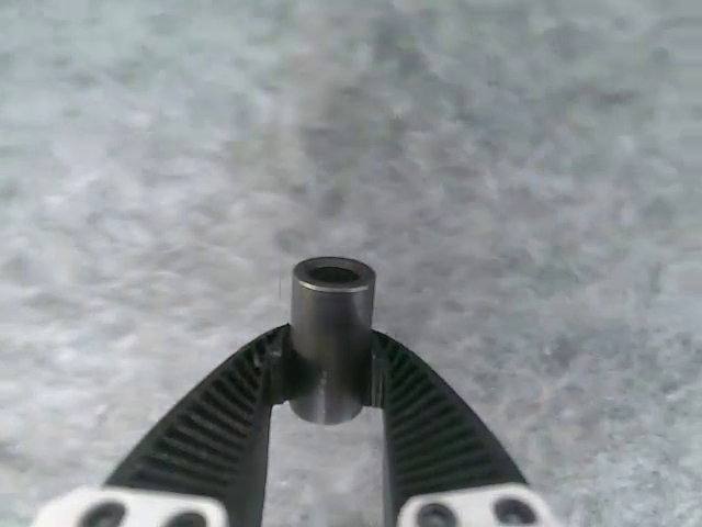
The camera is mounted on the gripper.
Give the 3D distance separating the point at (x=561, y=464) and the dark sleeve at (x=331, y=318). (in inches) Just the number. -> 3.8
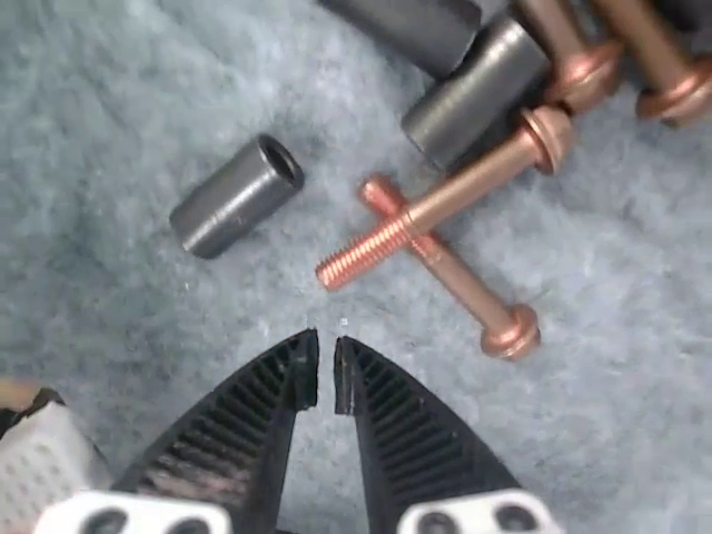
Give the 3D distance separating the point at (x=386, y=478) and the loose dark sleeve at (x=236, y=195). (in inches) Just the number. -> 3.2
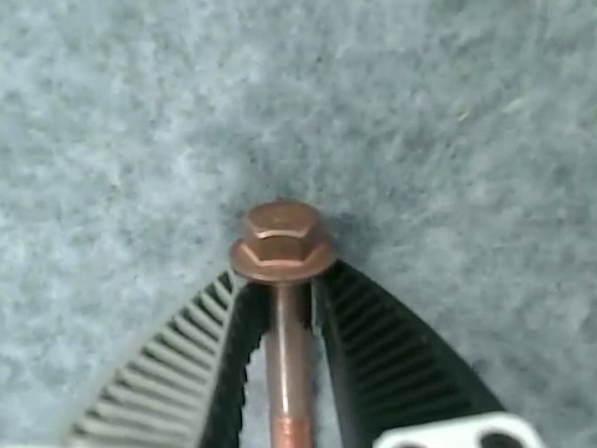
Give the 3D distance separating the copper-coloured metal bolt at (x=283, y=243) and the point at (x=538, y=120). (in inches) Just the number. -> 2.1
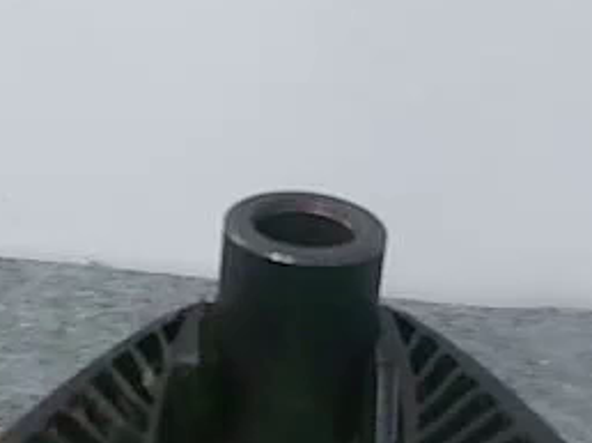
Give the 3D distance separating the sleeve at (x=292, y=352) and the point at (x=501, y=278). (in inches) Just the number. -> 11.0
